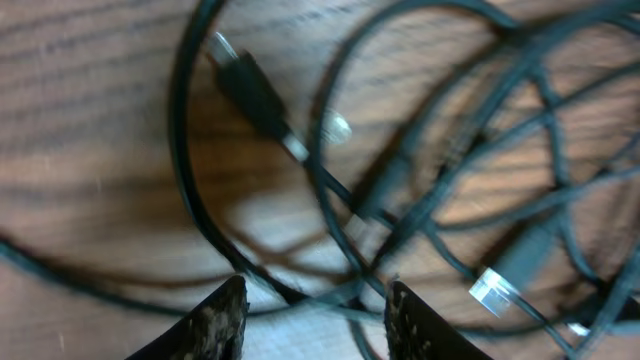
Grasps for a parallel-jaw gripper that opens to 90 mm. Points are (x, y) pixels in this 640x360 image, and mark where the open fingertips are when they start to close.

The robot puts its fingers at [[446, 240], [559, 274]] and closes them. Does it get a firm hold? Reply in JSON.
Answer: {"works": true}

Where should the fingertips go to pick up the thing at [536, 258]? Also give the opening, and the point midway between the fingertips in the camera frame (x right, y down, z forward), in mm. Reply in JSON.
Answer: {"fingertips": [[473, 239], [538, 273]], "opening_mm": 40, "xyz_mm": [76, 31, 131]}

